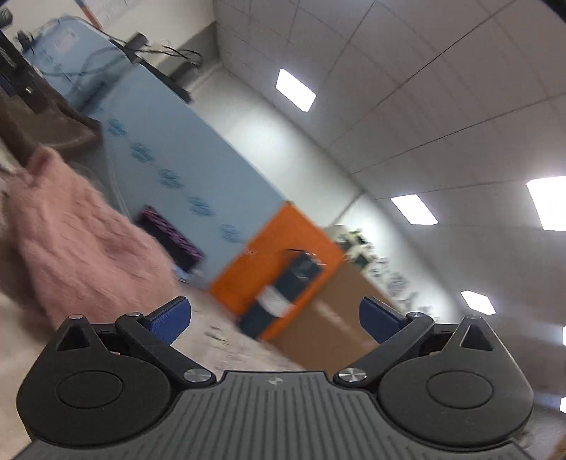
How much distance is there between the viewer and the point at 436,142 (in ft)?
6.69

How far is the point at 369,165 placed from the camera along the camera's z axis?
11.398ft

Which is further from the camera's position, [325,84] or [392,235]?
[392,235]

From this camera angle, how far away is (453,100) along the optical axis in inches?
58.31

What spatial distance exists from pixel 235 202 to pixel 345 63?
2329mm

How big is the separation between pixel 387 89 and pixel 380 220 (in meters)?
2.66

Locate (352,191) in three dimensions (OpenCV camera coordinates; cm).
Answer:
(128.4, -73.1, 426.2)

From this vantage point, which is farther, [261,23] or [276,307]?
[261,23]

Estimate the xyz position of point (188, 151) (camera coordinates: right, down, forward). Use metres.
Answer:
(-0.183, -0.176, 0.517)

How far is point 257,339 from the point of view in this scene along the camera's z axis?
0.54 m

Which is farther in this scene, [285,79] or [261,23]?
[285,79]

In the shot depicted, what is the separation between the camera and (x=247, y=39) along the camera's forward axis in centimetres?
278.1

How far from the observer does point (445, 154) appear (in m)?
2.05

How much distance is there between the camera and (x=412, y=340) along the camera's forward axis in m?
0.07

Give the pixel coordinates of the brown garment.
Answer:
(46,127)

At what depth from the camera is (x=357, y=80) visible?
2.19 metres

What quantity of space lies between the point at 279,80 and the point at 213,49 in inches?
51.06

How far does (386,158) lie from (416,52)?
1.70 m

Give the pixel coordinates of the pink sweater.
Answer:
(71, 241)
